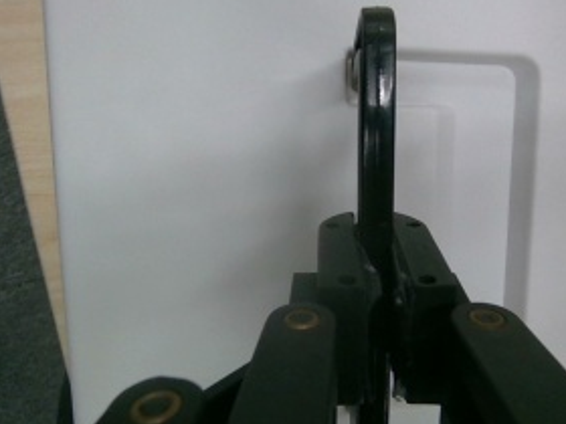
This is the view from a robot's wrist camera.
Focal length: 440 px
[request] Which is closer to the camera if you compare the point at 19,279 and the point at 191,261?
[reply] The point at 191,261.
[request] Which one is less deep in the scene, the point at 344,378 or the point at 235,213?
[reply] The point at 344,378.
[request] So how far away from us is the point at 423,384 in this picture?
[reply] About 78 mm.
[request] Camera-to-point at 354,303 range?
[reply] About 77 mm.
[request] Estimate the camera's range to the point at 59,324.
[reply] About 180 mm.
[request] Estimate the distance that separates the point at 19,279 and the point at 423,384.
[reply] About 923 mm.
